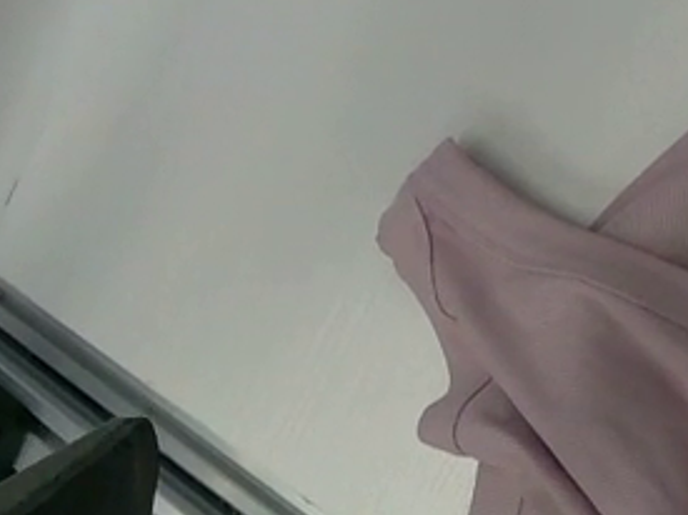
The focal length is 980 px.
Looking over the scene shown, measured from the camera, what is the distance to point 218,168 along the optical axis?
468 millimetres

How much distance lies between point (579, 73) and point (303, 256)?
0.14 meters

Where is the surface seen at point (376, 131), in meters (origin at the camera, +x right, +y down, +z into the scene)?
(0.015, -0.054, 0.425)

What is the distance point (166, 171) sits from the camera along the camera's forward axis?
485 mm

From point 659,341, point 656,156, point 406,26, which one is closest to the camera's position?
point 659,341

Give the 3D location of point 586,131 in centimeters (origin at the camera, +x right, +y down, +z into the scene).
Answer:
(9.4, -4.9, 37.4)

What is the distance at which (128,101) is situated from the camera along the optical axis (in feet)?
1.65

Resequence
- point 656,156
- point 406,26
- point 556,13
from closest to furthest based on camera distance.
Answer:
1. point 656,156
2. point 556,13
3. point 406,26

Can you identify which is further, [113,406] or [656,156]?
[113,406]

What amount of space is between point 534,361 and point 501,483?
0.186ft

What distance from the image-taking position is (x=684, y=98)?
356 mm

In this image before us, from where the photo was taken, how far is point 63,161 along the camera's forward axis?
522 millimetres

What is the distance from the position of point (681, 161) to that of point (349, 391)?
0.16 metres

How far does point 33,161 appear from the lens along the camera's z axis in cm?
53.5

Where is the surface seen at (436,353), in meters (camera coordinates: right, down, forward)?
(0.038, 0.039, 0.396)

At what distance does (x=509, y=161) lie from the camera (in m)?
0.39

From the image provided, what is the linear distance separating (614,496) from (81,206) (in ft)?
1.04

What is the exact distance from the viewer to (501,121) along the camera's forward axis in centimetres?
39.4

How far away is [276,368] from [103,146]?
0.16 metres

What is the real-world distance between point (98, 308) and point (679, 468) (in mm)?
300

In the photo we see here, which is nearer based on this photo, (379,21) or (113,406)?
(379,21)

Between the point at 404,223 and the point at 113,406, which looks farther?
the point at 113,406

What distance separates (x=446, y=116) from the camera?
0.41 metres
